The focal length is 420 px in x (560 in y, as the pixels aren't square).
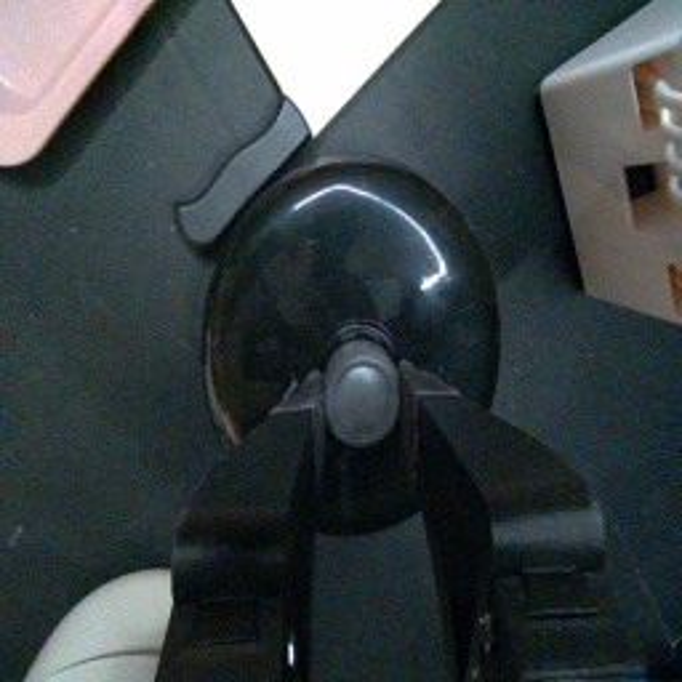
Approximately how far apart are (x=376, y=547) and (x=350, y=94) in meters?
0.198

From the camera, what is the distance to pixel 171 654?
0.223ft

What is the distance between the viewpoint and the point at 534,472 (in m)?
0.080

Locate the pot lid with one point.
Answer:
(334, 267)

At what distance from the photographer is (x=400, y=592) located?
26.9cm

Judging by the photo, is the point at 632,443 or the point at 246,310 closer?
the point at 246,310

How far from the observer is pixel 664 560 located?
0.939 feet

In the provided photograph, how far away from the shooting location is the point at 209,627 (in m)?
0.070

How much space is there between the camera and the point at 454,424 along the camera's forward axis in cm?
9.9

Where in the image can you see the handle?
(241, 182)

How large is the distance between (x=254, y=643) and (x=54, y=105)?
20.6 centimetres

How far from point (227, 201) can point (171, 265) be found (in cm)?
4.1

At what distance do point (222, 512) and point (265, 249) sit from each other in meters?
0.079

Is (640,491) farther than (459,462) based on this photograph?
Yes

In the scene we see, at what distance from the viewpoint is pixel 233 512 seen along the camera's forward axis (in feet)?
0.252

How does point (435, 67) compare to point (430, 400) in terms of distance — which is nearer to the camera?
point (430, 400)

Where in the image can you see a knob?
(360, 382)

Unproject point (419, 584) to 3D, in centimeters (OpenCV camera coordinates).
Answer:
(5.1, 11.8, 27.0)

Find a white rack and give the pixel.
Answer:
[627, 161]

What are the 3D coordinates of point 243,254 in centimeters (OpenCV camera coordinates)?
(-3.3, -2.2, 14.1)

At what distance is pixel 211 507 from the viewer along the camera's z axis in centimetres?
7.8
